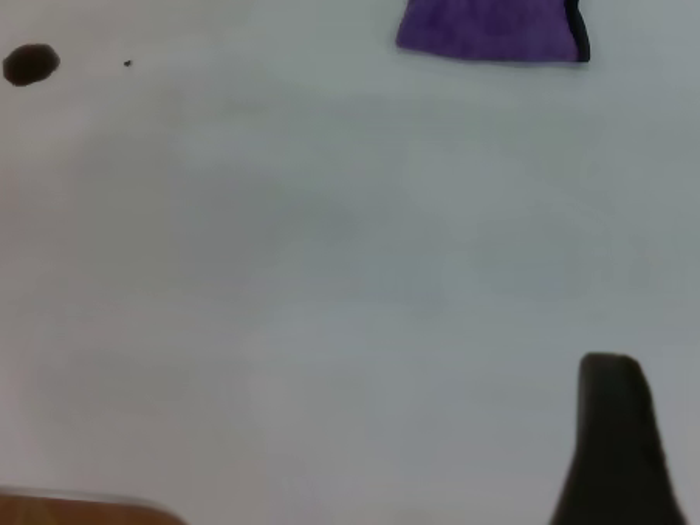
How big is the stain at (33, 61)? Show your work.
Actual size ≈ 3.1 cm
Edge pixels: (3, 72), (55, 55)
Size in pixels = √((55 - 3)² + (72 - 55)²) = 55 px
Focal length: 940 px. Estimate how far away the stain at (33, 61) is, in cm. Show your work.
Depth = focal length × actual size / size in pixels = 940 × 3.1 / 55 = 53.0 cm
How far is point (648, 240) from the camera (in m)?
0.515
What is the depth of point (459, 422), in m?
0.464
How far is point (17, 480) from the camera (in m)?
0.444
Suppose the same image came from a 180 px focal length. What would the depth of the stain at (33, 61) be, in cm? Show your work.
Depth = focal length × actual size / size in pixels = 180 × 3.1 / 55 = 10.1 cm
